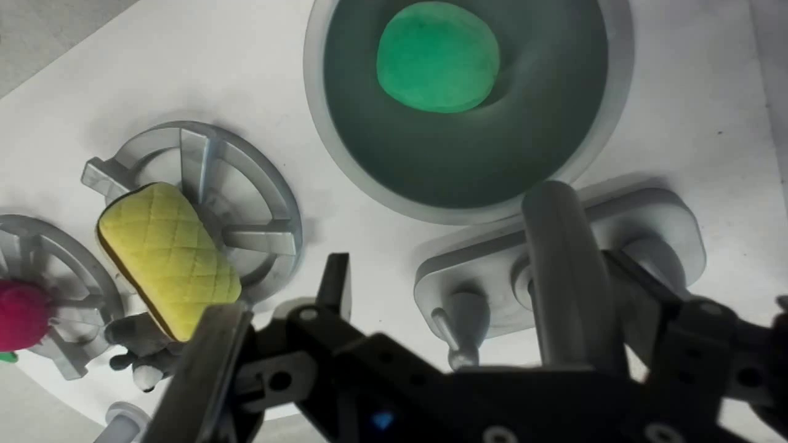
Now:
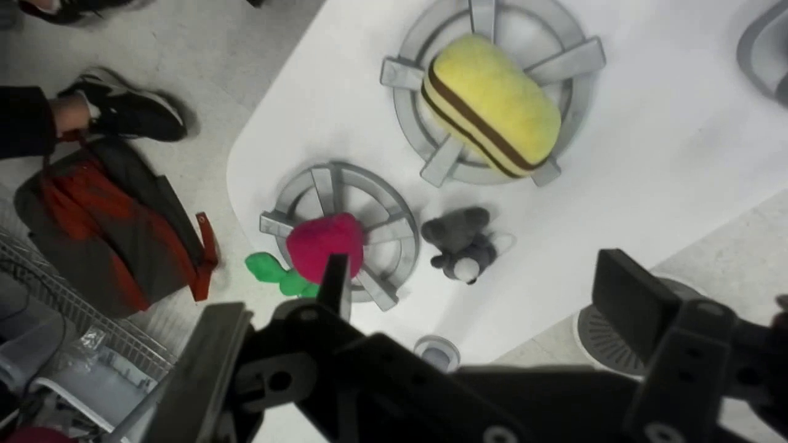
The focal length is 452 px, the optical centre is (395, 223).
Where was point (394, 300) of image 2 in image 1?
[80, 373]
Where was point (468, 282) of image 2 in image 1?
[144, 390]
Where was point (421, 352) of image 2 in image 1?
[112, 416]
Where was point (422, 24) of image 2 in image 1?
[147, 136]
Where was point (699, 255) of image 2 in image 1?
hidden
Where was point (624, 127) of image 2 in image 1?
hidden
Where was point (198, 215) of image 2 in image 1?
out of view
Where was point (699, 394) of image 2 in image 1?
on the gripper
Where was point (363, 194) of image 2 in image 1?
[64, 265]
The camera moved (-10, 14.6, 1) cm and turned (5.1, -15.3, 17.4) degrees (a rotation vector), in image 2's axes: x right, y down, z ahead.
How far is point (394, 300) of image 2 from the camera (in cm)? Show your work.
In image 1: (80, 373)
Lens distortion: small
With the camera's turn undone = (80, 373) rotated by (-5.1, 15.3, -17.4) degrees = (281, 462)
Shift in y = 462 - 300 = 162 px
Pixels from centre = 462 - 223 = 239 px
Depth = (focal length * move down - pixels from centre * move ahead) / shift = (452 * 14.6 - 239 * 1) / 162 = (6599.2 - 239) / 162 = 6360.2 / 162 = 39.3 cm
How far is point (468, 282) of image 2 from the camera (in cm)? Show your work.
In image 1: (144, 390)
Lens distortion: small
With the camera's turn undone = (144, 390) rotated by (-5.1, 15.3, -17.4) degrees = (338, 467)
Shift in y = 467 - 282 = 185 px
Pixels from centre = 467 - 223 = 244 px
Depth = (focal length * move down - pixels from centre * move ahead) / shift = (452 * 14.6 - 244 * 1) / 185 = (6599.2 - 244) / 185 = 6355.2 / 185 = 34.4 cm
